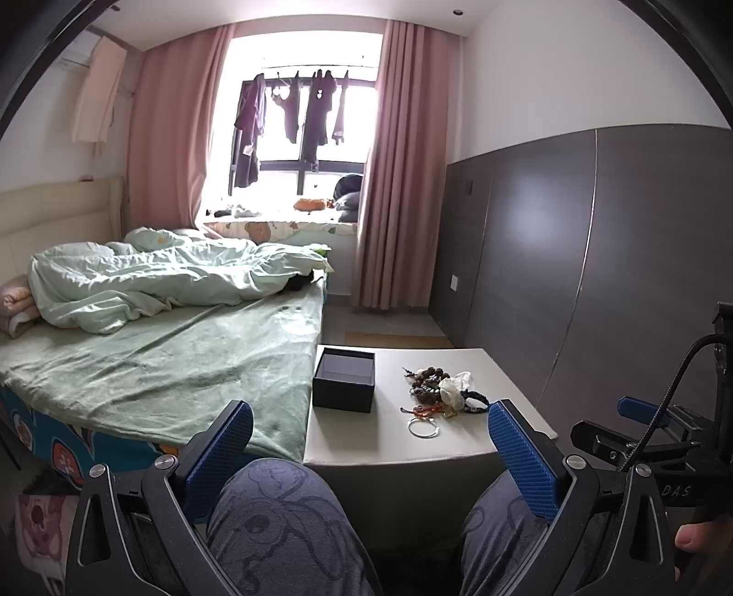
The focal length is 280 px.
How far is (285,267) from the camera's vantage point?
1.057 meters

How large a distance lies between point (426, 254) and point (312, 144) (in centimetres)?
137.9

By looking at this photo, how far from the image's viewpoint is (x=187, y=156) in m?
1.469

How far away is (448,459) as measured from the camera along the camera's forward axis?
369 millimetres

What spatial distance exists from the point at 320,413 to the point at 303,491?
0.215 metres

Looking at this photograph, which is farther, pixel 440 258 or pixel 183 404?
pixel 440 258

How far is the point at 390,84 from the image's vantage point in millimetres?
1445

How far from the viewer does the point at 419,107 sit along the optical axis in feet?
5.121

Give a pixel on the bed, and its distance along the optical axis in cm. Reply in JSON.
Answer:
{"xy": [160, 362], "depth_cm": 50.0}

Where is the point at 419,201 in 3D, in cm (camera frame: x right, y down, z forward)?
(36.1, -82.5, 183.8)

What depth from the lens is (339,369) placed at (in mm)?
498

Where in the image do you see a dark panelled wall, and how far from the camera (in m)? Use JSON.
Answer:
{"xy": [595, 256], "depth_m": 0.637}

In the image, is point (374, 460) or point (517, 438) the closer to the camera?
point (517, 438)

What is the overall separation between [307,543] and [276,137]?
3.136 metres

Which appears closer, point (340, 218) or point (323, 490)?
point (323, 490)

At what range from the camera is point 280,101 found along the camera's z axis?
6.051 feet

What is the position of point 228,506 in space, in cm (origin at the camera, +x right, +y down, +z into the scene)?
(-13.2, 17.7, 19.9)

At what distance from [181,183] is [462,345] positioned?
222.7cm

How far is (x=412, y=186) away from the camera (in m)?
1.789
